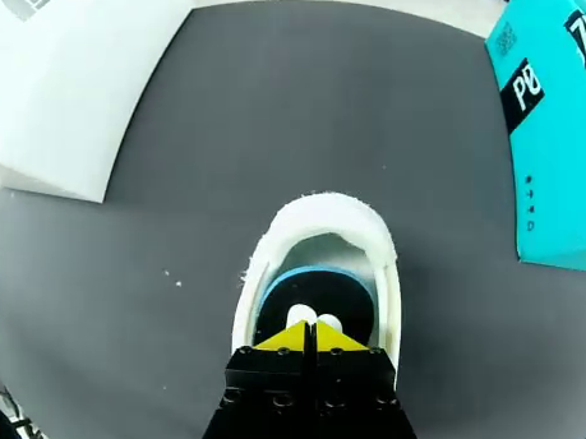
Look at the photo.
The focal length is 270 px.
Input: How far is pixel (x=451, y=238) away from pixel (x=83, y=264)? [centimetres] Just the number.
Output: 35.5
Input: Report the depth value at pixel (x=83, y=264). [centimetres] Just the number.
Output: 22.2
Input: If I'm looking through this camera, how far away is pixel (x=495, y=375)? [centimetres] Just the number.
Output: 16.1
